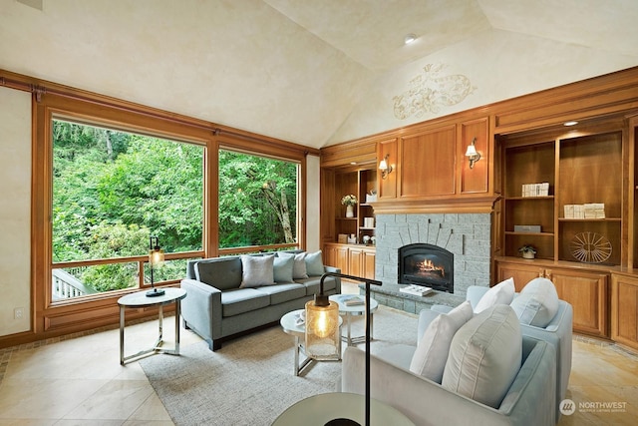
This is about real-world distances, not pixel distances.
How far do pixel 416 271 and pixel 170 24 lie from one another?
4.67 metres

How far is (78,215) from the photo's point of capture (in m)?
4.08

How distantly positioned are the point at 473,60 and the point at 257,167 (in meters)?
3.97

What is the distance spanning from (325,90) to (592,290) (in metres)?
4.47

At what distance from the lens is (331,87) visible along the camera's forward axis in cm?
485

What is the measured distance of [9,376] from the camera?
2.45m

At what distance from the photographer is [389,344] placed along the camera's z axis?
3088 millimetres

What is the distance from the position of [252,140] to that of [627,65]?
4898 millimetres

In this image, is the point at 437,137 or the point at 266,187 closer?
the point at 437,137

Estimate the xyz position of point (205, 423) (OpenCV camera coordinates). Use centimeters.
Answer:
(-75, 139, 190)

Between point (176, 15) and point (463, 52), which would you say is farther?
point (463, 52)

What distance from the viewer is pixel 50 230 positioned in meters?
3.29

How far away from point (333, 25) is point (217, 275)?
342 cm

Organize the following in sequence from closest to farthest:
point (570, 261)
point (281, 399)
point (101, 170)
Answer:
point (281, 399) < point (570, 261) < point (101, 170)

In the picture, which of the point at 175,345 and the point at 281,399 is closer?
the point at 281,399

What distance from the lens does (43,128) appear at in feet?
10.6

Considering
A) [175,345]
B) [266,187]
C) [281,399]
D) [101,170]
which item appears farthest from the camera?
[266,187]

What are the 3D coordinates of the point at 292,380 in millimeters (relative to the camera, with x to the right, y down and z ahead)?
(-220, 1396, 2393)

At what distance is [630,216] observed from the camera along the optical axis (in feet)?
10.0

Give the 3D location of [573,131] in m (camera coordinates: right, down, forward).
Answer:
(3.23, -1.04, 3.64)

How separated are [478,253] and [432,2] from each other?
3.10 meters

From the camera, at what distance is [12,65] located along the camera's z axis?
3.00 meters

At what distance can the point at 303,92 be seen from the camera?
4738 millimetres
